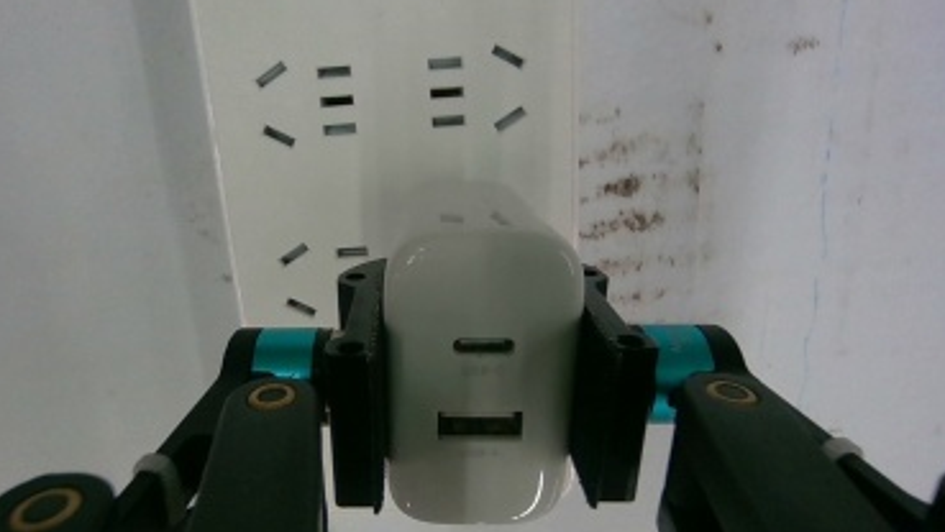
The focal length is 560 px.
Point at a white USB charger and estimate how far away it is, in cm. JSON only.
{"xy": [485, 379], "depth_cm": 8.8}
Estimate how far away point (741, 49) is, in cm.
15.1
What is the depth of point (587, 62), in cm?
15.1
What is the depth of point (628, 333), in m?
0.081
